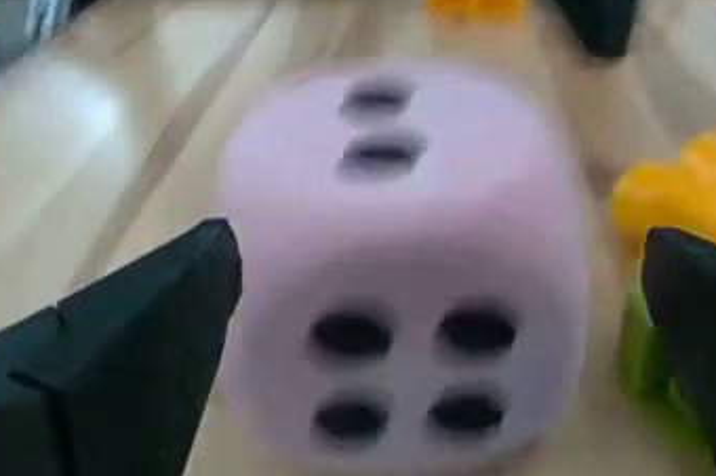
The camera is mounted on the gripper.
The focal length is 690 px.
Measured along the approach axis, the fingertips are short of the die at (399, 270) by 0.016m.
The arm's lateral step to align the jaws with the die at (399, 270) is 0.006m to the left.
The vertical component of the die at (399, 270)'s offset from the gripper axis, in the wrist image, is 0.013m down.
